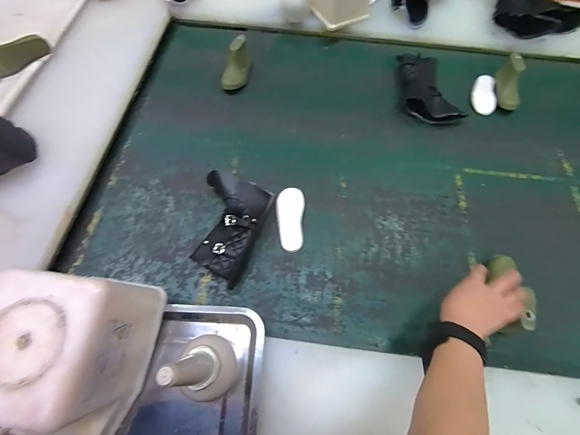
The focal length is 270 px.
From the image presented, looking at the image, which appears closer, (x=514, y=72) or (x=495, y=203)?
(x=495, y=203)

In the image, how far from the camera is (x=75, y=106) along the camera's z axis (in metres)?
0.73

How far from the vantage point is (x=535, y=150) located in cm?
68.9

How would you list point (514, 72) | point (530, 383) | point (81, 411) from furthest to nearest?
point (514, 72) → point (530, 383) → point (81, 411)

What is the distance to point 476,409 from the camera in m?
0.26

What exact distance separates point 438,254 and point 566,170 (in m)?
0.42

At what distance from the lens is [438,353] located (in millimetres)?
334

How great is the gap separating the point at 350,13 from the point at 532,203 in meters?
0.70

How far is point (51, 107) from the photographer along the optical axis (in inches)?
27.44

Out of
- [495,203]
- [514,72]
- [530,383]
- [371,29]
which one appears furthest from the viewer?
[371,29]

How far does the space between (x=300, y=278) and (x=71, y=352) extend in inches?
14.13

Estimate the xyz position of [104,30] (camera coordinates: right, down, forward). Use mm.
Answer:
(-528, -534, 775)

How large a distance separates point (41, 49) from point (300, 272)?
859 mm

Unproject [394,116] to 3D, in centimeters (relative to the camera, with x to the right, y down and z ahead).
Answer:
(27.3, -26.4, 71.0)

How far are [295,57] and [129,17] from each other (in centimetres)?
51.3

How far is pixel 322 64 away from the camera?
0.79m

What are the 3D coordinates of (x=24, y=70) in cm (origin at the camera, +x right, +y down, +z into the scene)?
(-66.9, -37.0, 68.6)

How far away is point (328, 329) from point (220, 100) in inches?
24.60

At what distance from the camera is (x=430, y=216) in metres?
0.60

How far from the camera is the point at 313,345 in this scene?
17.81 inches

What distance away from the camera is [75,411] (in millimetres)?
286

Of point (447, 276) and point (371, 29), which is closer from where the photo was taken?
point (447, 276)

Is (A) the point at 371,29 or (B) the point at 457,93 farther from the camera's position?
(A) the point at 371,29
